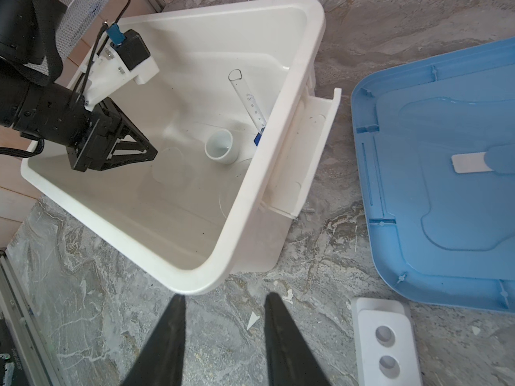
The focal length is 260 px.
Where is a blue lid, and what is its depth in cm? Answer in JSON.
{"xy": [501, 236], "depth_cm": 22.7}
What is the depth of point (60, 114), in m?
0.265
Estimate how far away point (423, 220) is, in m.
0.257
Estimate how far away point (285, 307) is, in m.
0.083
